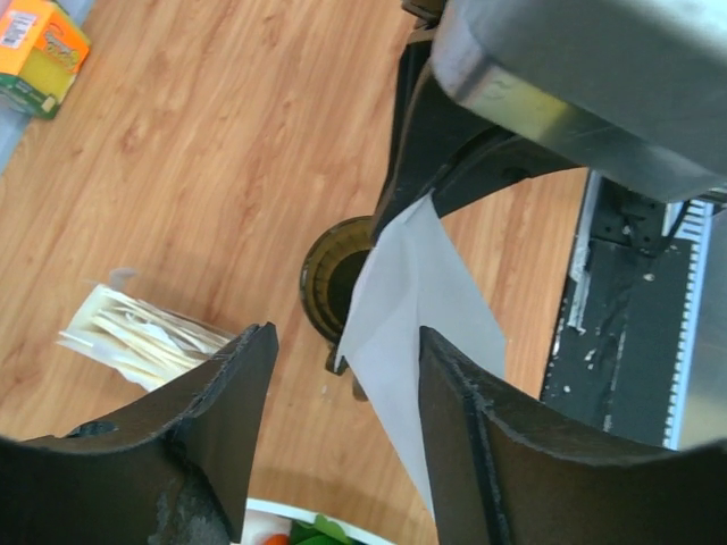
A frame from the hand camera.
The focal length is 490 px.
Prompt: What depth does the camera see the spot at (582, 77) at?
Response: 5.2 cm from the camera.

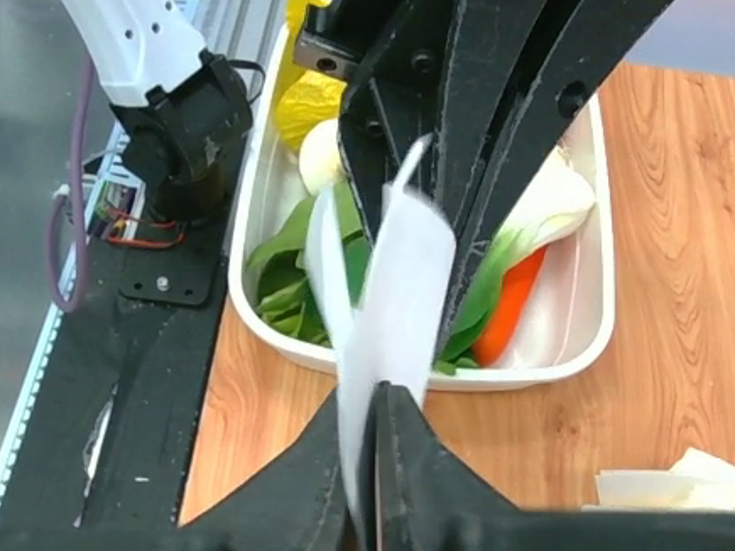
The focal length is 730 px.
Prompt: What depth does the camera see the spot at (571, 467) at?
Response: 53.1 cm from the camera.

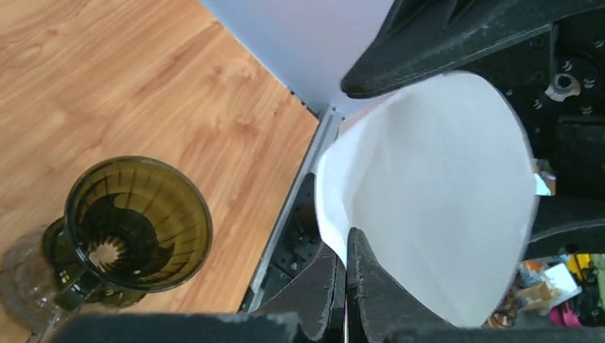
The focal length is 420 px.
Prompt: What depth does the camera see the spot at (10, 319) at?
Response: 38.5 cm from the camera.

